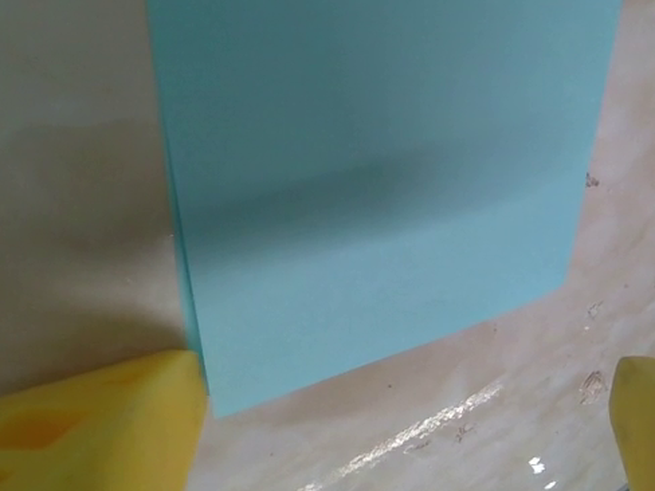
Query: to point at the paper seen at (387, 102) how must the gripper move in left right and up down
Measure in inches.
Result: left 0.2 inches / up 1.7 inches
